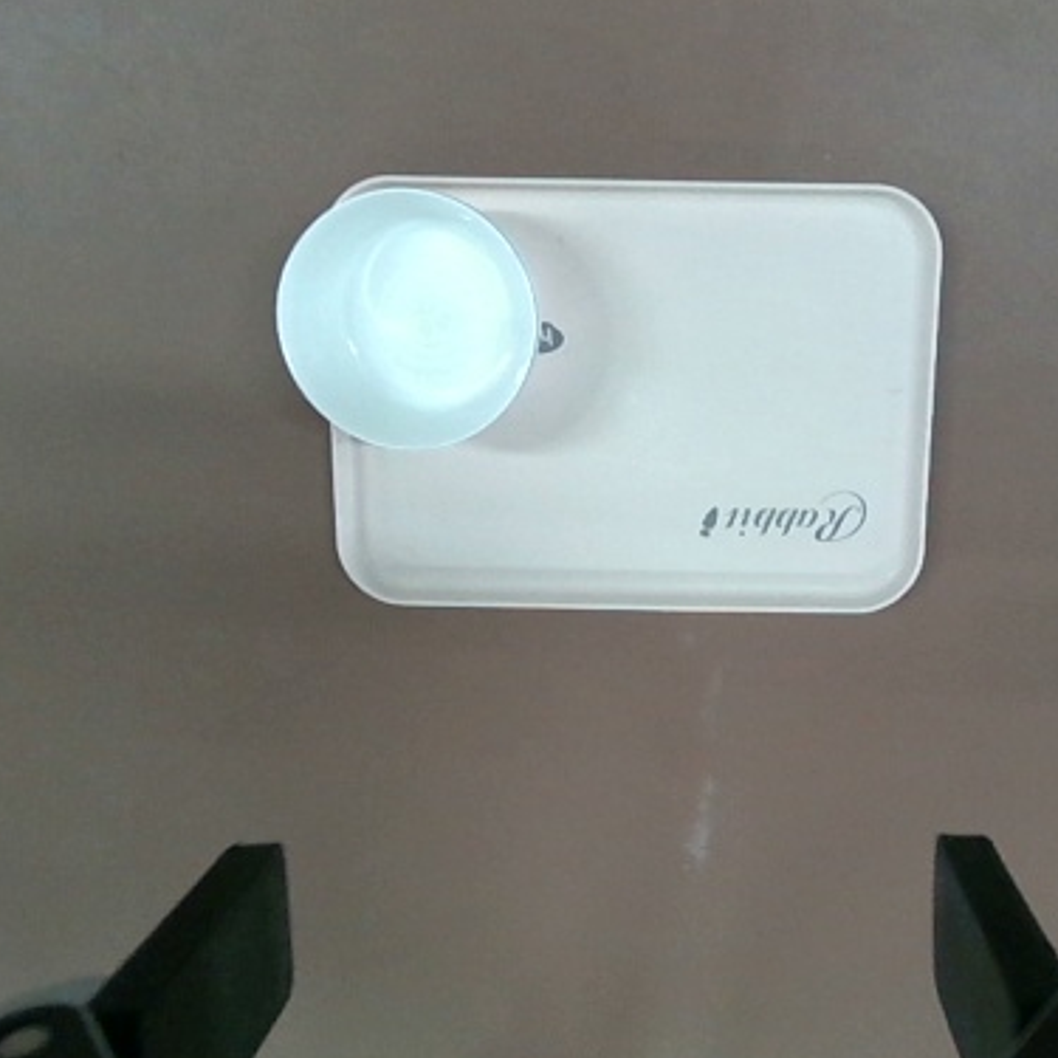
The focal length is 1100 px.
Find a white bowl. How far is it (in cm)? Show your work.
Position in the image: (404, 294)
Edge pixels: (313, 225), (501, 412)
Size in pixels = sqrt((501 - 313)**2 + (412 - 225)**2) = 265 px
Physical size ~ 11.9 cm
Depth = focal length * physical size / size in pixels = 1100 * 11.9 / 265 = 49.4 cm
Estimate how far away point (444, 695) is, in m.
0.60
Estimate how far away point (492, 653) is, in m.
0.59
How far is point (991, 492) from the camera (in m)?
0.57
